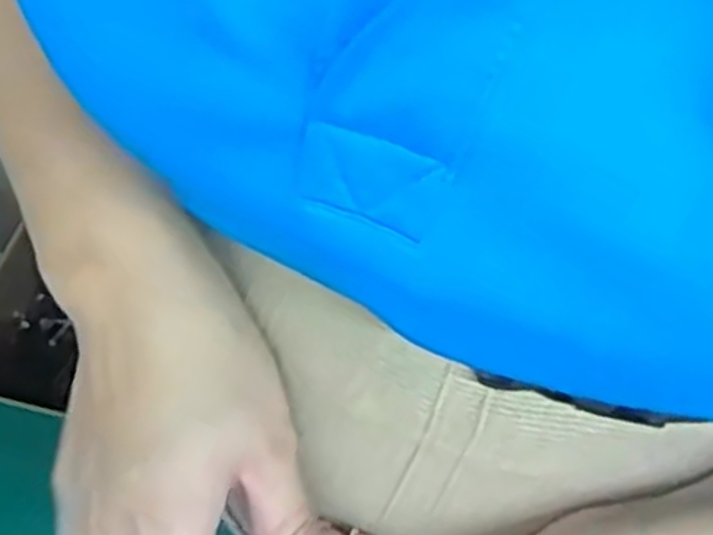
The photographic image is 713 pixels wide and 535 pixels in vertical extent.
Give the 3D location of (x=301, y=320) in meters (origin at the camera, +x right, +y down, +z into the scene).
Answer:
(-0.016, 0.016, 0.290)

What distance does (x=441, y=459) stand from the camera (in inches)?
11.15

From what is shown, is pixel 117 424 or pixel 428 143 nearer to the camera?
pixel 428 143

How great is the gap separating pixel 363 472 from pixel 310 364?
0.038m

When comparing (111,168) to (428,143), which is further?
(111,168)

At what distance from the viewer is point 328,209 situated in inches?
7.28

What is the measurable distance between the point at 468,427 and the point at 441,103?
0.136 m

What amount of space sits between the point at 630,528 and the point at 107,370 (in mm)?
156

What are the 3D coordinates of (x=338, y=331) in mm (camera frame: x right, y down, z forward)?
(-5, 19, 284)

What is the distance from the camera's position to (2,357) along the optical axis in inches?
40.44

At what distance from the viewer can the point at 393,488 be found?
0.970 feet

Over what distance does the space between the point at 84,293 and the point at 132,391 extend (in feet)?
0.110

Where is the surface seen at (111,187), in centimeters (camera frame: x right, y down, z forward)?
(-6.9, -2.2, 28.1)

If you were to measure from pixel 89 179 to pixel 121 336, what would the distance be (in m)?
0.046

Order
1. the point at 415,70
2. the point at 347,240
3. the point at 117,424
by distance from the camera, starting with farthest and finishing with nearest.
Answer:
the point at 117,424
the point at 347,240
the point at 415,70

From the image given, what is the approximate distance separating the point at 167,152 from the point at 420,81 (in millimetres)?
66

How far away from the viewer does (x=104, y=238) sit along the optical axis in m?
0.282

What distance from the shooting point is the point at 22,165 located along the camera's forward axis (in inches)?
11.61

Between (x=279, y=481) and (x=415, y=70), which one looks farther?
(x=279, y=481)

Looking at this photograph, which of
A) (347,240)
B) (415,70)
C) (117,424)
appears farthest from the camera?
(117,424)

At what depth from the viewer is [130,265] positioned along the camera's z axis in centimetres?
28.0

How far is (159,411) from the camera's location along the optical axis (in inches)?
10.73

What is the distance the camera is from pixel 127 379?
27.9 centimetres
